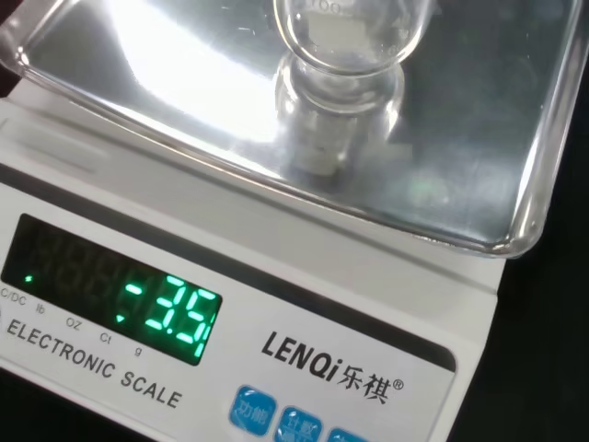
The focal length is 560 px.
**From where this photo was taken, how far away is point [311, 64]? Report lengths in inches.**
7.7

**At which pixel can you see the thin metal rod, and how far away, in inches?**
not in frame

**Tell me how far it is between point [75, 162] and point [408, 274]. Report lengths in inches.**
4.7

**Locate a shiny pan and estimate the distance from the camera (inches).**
[478, 138], 7.3 inches

